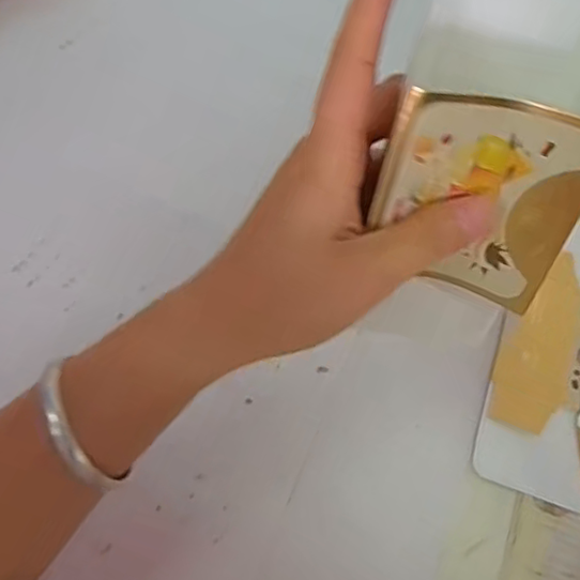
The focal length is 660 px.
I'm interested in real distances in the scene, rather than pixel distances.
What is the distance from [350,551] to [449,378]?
0.363 ft

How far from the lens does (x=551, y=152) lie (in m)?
0.21

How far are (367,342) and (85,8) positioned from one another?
0.35m

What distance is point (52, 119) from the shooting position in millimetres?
487

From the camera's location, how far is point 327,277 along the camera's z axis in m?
0.22

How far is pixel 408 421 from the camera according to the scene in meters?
0.38

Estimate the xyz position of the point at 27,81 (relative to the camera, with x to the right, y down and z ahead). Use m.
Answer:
(-0.189, -0.153, 0.485)

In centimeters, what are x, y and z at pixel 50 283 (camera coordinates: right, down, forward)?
(-14.5, -0.6, 41.8)

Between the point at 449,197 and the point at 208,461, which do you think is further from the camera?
the point at 208,461

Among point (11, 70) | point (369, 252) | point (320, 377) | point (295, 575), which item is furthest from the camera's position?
point (11, 70)

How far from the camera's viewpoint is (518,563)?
0.35 m

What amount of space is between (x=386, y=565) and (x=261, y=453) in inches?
3.43

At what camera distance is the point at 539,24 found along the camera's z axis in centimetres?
21.3

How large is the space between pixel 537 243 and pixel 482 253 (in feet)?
0.07

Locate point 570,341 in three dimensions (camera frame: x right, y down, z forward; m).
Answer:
(0.172, 0.031, 0.397)

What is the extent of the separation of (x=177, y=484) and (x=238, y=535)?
42 millimetres

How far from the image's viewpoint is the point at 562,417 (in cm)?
37.9

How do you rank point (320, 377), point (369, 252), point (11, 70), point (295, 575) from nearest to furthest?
point (369, 252) → point (295, 575) → point (320, 377) → point (11, 70)

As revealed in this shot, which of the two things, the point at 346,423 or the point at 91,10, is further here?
the point at 91,10

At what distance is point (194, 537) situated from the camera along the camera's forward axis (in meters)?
0.36

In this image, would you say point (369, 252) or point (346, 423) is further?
point (346, 423)

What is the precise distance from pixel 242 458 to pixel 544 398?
0.18 metres

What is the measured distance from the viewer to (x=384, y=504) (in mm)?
365
